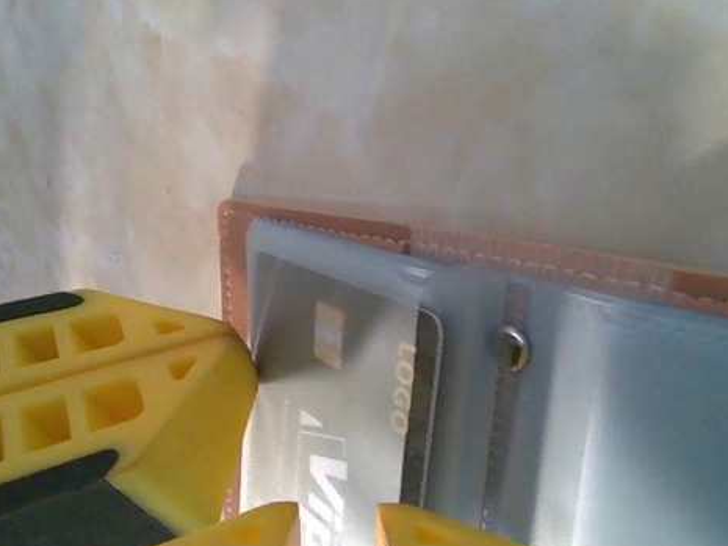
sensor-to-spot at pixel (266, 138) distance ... 13 cm.
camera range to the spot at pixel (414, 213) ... 11 cm.
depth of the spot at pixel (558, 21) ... 8 cm.
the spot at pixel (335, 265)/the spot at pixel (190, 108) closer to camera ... The spot at pixel (335, 265).
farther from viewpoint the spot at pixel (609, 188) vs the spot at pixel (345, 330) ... The spot at pixel (345, 330).
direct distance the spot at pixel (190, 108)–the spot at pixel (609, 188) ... 11 cm.
